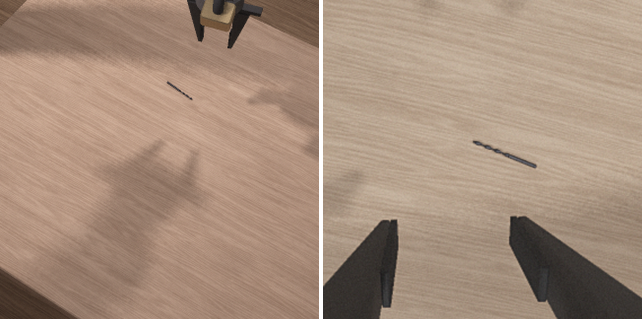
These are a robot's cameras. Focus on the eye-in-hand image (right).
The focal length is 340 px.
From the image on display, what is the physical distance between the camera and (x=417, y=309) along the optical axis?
0.30 meters

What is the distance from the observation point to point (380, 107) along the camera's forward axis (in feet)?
0.82

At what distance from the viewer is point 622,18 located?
26.3 centimetres

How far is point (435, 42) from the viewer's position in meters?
0.25

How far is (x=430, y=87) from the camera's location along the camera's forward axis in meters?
0.25

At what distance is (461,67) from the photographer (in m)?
0.25

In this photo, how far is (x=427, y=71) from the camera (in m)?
0.25

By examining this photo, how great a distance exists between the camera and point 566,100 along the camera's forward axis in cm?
27.3
